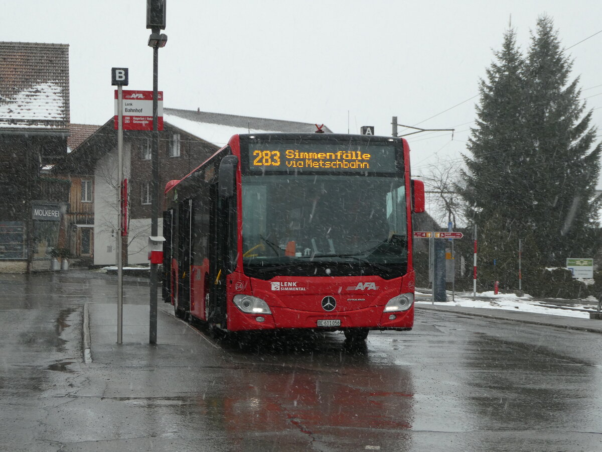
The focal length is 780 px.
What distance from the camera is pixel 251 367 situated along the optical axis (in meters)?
9.83

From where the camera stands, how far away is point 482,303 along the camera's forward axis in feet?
86.8

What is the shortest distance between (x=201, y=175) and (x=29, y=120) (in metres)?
23.9

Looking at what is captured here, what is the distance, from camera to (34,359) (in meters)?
9.98

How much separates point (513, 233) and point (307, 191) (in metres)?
34.7

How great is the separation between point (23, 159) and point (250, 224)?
95.1 ft

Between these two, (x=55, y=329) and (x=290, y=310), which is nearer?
(x=290, y=310)

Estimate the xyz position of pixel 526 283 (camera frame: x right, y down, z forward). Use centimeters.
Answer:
(1047, 264, 3606)

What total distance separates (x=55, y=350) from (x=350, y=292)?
4220mm

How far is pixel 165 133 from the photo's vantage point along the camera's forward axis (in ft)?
159

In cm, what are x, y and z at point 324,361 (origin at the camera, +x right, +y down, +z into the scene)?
(32, 186, 1067)

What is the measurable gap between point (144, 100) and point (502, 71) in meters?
38.7

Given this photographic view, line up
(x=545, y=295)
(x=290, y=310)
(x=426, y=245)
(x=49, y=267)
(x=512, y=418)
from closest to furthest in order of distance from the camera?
1. (x=512, y=418)
2. (x=290, y=310)
3. (x=545, y=295)
4. (x=49, y=267)
5. (x=426, y=245)

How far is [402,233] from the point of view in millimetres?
11016

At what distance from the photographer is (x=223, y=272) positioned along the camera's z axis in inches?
426

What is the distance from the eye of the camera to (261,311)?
10516 millimetres

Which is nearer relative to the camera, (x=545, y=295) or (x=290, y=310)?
(x=290, y=310)

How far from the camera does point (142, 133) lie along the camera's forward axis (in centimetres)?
5047

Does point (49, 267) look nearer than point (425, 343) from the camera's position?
No

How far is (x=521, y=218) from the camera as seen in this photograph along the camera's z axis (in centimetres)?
4559

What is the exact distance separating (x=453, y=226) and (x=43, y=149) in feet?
87.9

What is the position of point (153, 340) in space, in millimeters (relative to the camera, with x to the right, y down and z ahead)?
(-2191, 1700, 11516)

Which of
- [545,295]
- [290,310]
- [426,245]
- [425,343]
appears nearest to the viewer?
[290,310]
